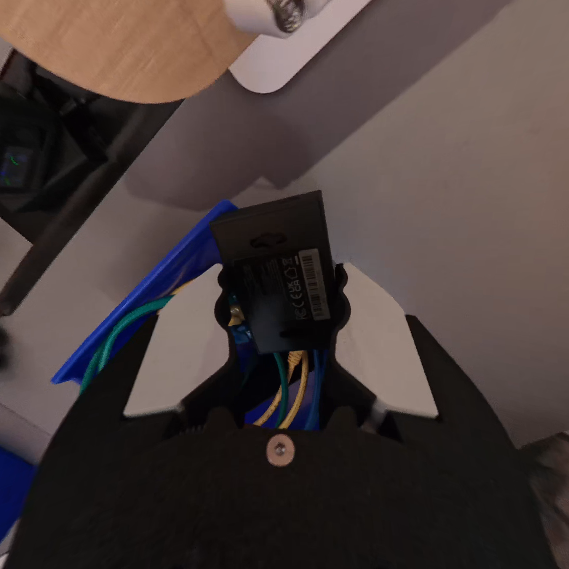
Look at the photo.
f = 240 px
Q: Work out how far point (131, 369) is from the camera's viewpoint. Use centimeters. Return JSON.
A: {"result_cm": 7.0}
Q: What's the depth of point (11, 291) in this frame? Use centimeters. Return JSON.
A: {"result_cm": 28.6}
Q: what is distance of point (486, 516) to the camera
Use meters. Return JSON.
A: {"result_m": 0.043}
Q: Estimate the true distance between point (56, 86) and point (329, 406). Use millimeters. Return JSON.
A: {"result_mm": 368}
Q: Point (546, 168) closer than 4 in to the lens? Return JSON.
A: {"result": false}
